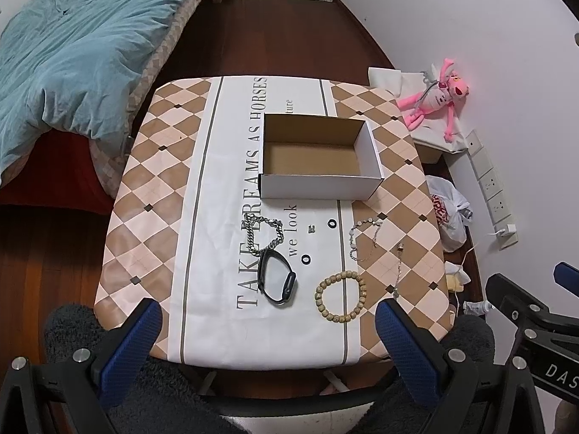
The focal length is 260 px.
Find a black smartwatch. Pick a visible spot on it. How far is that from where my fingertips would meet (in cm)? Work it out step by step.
Where the fingertips would meet: pixel (266, 291), depth ≈ 13.1 cm
Black smartwatch: pixel (268, 252), depth ≈ 37.1 cm
Ahead = object depth - fingertip depth = 37.1 - 13.1 = 24.0 cm
Right of the fingertips ≈ 0.2 cm
Down from the fingertips ≈ 0.7 cm
Distance = √(ahead² + right² + down²) = √(24.0² + 0.2² + 0.7²) = 24.0 cm
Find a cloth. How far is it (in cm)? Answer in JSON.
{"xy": [403, 84], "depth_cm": 91.0}
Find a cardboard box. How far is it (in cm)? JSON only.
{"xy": [313, 157], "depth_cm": 43.8}
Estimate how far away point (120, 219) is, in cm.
38.5
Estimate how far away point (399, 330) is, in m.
0.086
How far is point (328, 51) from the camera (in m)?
1.312
